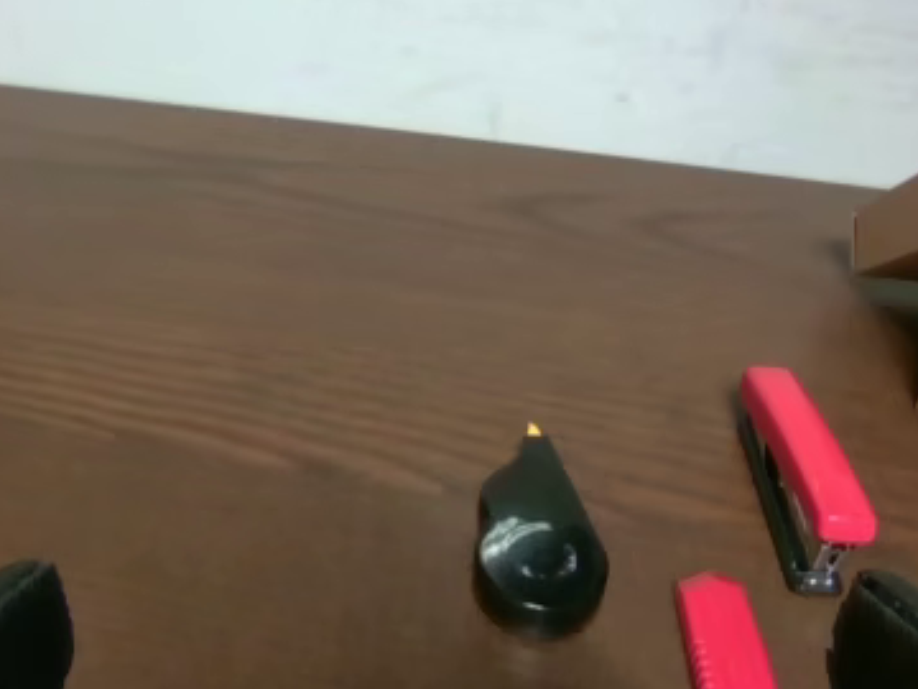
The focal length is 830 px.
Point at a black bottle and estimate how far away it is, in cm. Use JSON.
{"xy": [539, 555], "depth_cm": 27.8}
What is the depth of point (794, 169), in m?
0.594
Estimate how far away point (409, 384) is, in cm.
38.2
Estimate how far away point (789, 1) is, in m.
0.531
